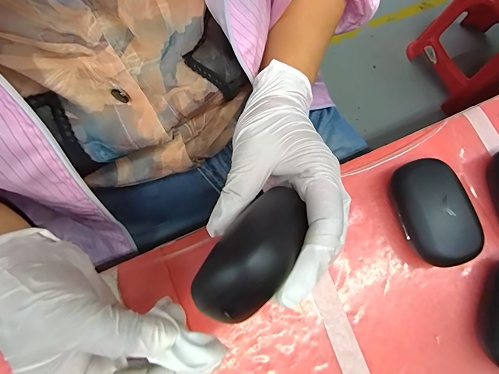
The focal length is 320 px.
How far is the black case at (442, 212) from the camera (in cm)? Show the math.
Edges: (410, 161), (459, 264)
Actual span ≈ 9.5 cm
Span in pixels = √((459 - 410)² + (264 - 161)²) = 114 px
Distance from the camera = focal length × actual span / span in pixels = 320 × 9.5 / 114 = 26.7 cm
